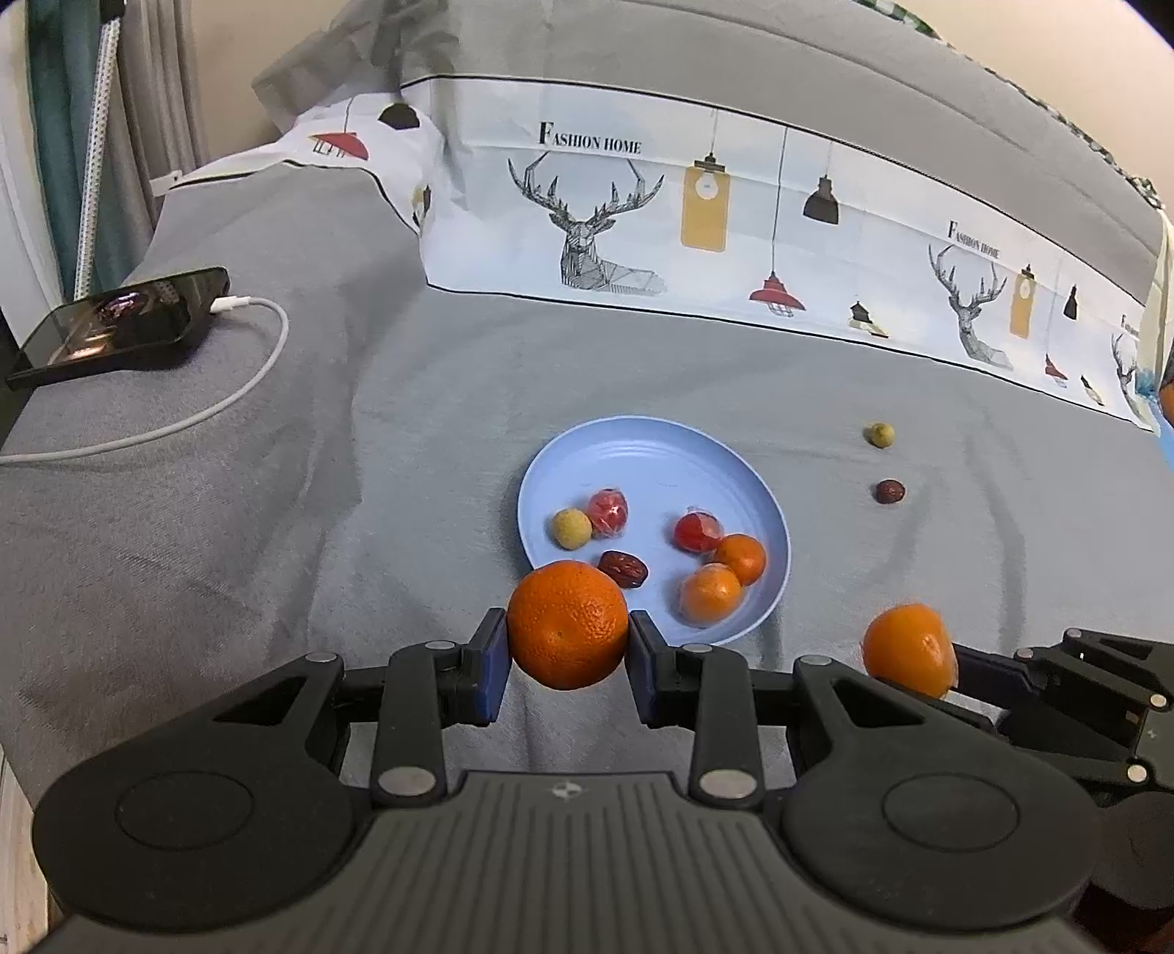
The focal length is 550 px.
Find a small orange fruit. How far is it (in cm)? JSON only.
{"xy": [569, 610], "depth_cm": 13.1}
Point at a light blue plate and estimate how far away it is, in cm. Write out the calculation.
Location: (670, 468)
Edges: (538, 454), (782, 593)
Size in the image = √((782 − 538)² + (593 − 454)²) = 281 px
Actual size ≈ 19.8 cm
Depth = focal length × actual size ÷ size in the image = 550 × 19.8 ÷ 281 = 38.8 cm
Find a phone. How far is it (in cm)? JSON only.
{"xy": [144, 326], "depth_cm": 21.3}
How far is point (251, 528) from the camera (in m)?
0.238
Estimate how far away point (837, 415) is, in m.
0.508
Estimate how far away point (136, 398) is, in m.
0.200
